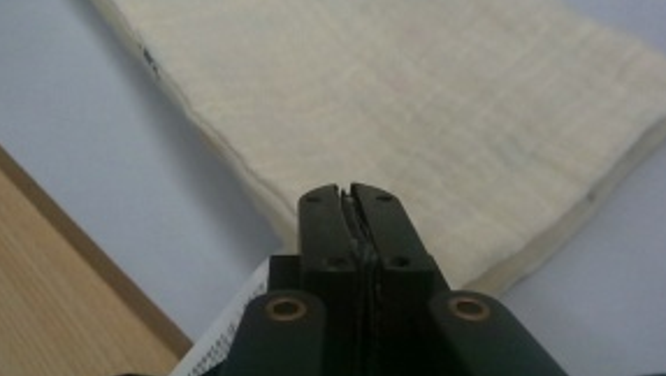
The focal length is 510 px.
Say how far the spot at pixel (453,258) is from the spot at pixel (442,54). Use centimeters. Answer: 8.8 cm.
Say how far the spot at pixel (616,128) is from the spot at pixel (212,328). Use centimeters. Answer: 14.1 cm.
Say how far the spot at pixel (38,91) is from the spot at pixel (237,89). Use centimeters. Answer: 8.7 cm.
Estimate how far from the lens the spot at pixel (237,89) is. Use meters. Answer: 0.181 m.
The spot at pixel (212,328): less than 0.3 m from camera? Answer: Yes.
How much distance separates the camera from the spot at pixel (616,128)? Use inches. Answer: 6.6 in.
